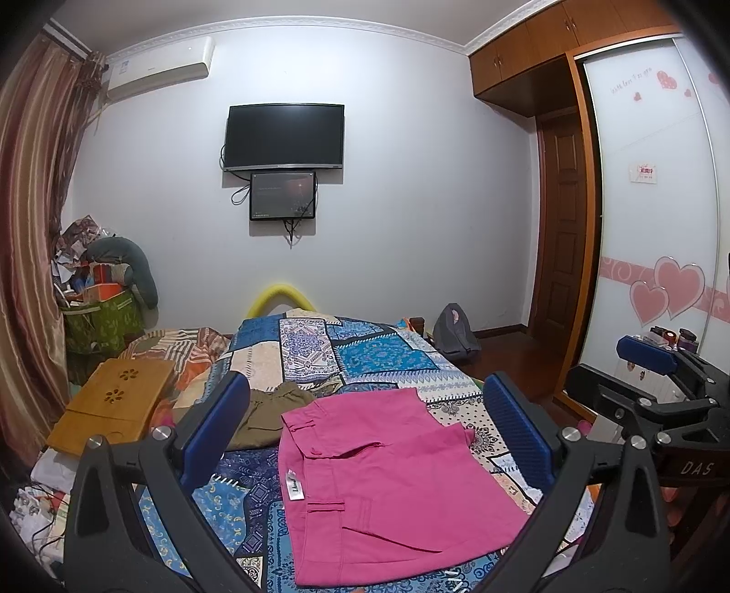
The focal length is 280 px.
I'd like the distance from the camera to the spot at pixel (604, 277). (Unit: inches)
40 inches

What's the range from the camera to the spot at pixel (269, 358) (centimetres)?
80 centimetres

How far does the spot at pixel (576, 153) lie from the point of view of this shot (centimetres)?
152 centimetres

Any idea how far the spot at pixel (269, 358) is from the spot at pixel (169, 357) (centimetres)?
49 centimetres

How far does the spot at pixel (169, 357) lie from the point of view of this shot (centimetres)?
88 centimetres

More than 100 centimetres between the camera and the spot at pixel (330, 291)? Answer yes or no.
yes

